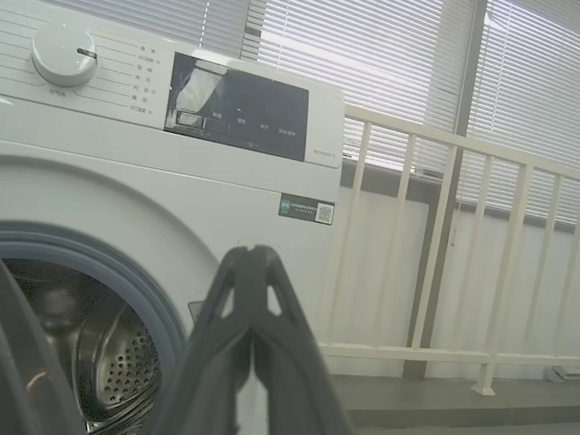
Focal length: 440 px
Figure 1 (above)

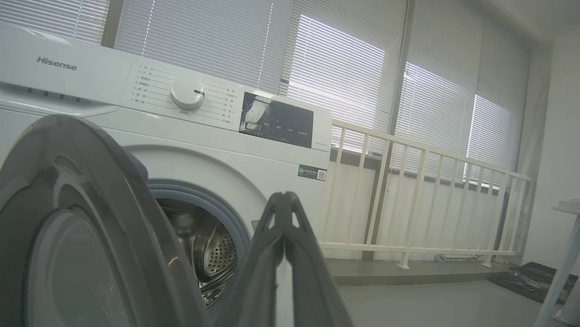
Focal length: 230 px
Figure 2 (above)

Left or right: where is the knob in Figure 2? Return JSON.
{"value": "left"}
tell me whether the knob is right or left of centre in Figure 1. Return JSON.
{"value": "left"}
